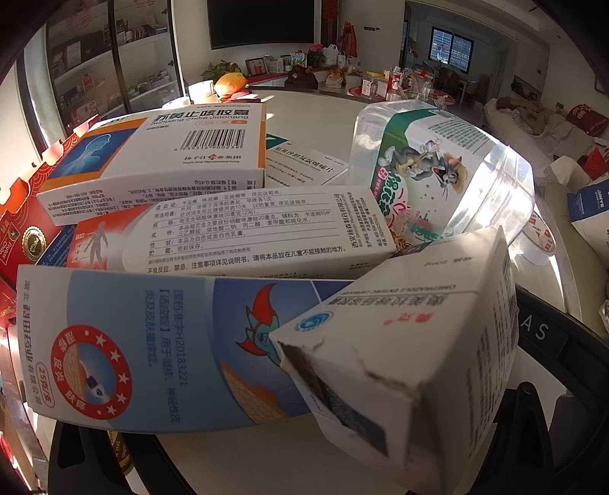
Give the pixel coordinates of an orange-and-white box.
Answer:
[160,152]

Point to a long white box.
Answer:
[243, 232]

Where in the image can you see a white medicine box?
[411,361]

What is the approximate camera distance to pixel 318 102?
330 mm

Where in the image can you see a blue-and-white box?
(152,342)

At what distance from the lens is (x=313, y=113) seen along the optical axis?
28.8cm

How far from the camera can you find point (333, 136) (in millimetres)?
234

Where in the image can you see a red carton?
[23,213]

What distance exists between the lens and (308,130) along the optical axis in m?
0.242

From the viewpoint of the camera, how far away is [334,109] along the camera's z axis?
0.305 meters

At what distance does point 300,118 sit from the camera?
27.1cm

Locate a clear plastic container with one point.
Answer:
(437,171)

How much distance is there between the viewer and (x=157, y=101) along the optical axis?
53.30 inches
